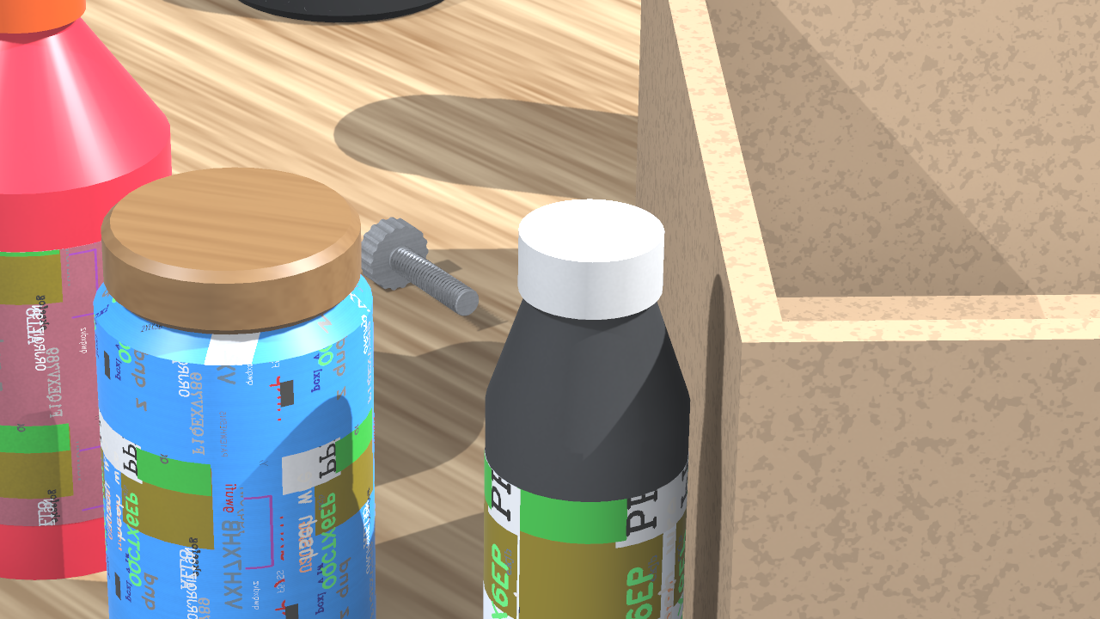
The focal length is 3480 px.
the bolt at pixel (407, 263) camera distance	38 inches.
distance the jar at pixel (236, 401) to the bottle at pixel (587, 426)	3 inches.
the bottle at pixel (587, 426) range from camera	28 inches.
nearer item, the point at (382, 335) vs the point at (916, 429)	The point at (916, 429).
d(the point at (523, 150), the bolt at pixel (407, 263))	4 inches.
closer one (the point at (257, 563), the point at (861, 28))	The point at (257, 563).
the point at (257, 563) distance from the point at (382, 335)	8 inches.
